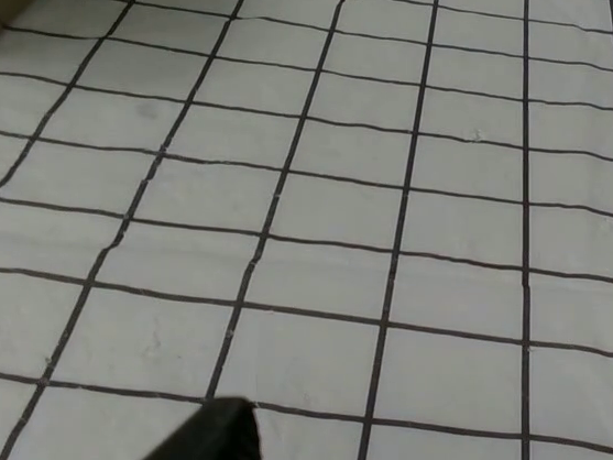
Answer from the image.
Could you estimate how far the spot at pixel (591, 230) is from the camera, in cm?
About 39.8 cm.
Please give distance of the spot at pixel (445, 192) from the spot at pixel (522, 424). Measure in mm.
Around 125 mm, point to point.
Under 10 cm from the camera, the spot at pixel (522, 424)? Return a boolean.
false
